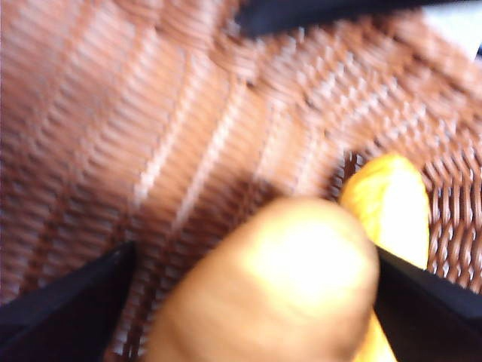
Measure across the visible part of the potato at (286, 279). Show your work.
Physical size ≈ 5.6 cm
Endpoints: (183, 279), (377, 279)
Apparent size = 377 − 183 = 194 px
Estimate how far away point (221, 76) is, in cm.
14.9
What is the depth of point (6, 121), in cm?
11.8
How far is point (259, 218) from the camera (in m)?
0.100
